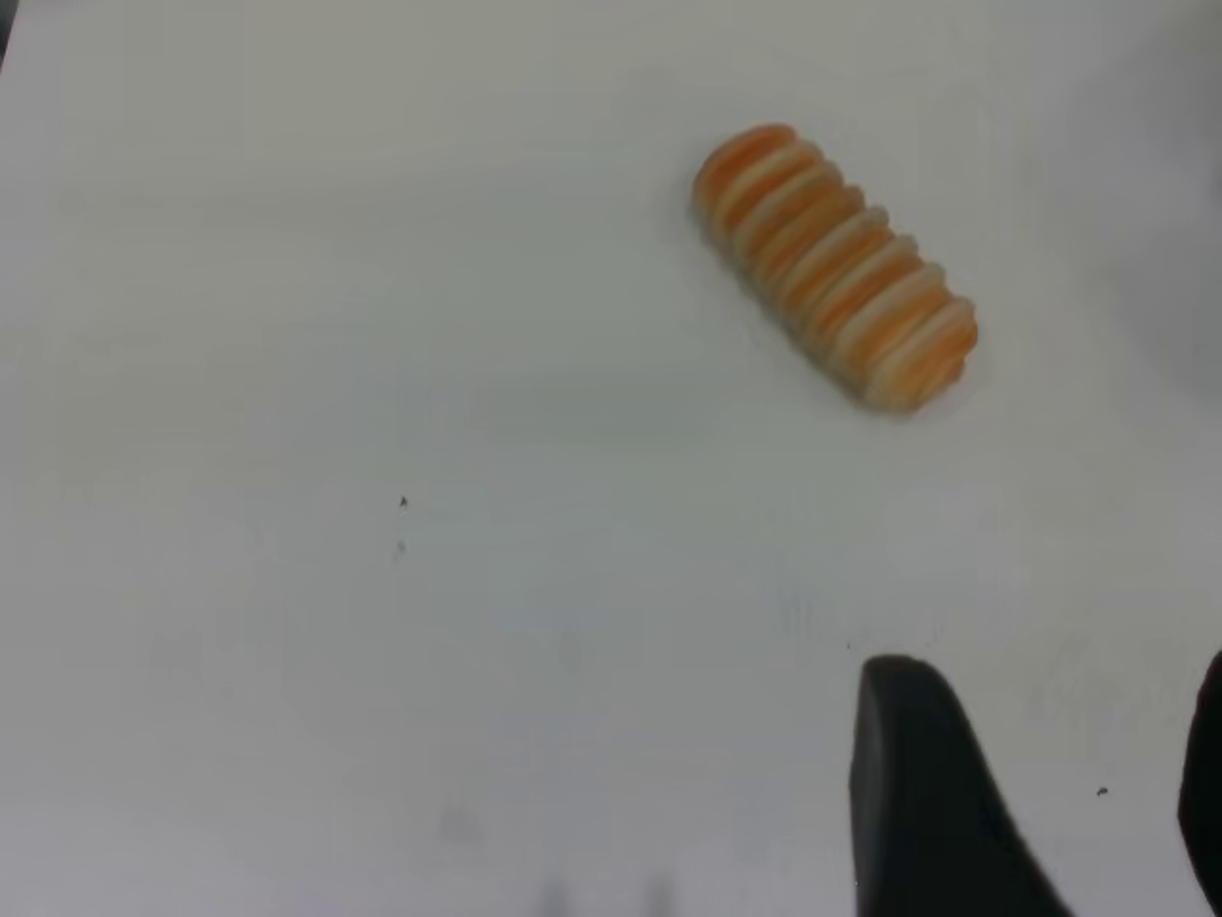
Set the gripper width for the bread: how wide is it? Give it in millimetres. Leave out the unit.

63

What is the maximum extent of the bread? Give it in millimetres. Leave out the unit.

145

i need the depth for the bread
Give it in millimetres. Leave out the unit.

488

